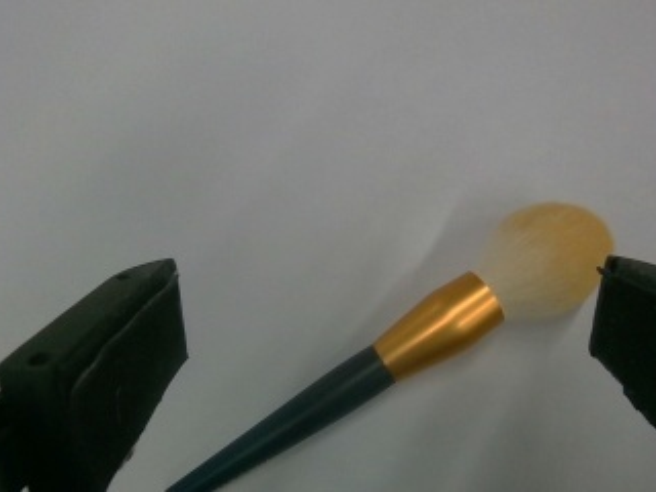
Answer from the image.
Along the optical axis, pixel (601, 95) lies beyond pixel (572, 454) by 0.04m.
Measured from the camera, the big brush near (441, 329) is 0.16m away.
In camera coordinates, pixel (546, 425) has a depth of 0.17m.
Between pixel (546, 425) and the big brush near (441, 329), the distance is 0.06m.
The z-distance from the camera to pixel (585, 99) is 0.21m.
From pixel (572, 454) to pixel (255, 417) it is 0.12m.
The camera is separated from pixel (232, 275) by 0.19m.
